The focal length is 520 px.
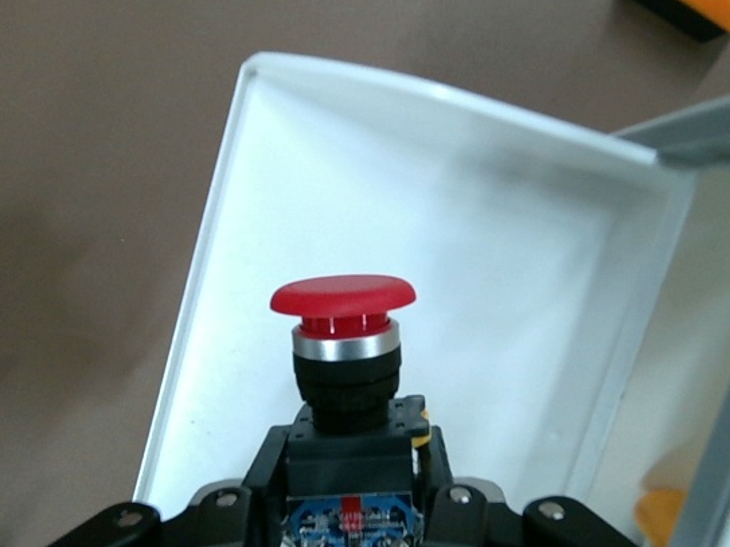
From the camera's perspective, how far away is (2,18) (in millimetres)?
379

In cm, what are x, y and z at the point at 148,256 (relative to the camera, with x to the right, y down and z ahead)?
(-16.6, -1.4, 40.6)

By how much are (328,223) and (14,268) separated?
308 millimetres

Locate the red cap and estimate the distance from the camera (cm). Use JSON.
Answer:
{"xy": [343, 296], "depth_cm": 13.6}

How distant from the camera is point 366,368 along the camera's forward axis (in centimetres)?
13.6

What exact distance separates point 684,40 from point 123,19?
40.0 centimetres

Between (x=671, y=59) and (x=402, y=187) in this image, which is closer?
(x=402, y=187)

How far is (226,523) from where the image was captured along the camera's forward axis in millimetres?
109

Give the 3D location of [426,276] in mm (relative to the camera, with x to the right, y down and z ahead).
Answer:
(30, 1, 249)

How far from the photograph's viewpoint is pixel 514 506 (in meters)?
0.264

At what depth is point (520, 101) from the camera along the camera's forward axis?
36.9 centimetres

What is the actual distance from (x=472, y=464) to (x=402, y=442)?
14.7 centimetres

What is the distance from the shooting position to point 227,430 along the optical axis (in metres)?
0.261

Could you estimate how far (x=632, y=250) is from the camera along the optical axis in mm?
239

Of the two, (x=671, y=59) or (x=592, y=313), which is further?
(x=671, y=59)

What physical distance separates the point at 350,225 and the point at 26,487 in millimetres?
399

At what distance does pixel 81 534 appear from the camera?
10.7cm

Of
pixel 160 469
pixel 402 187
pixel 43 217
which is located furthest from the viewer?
pixel 43 217
